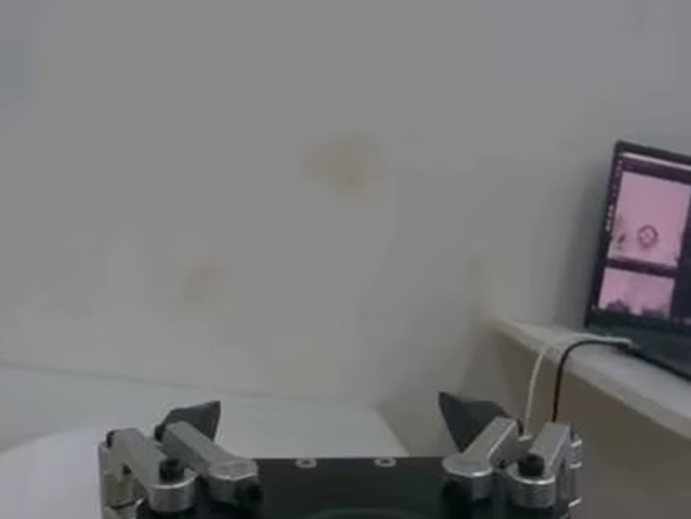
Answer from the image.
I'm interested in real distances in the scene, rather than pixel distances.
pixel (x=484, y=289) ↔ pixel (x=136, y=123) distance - 50.7 centimetres
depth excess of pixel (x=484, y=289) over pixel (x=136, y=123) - 12.8 centimetres
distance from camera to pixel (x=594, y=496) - 80.5 centimetres
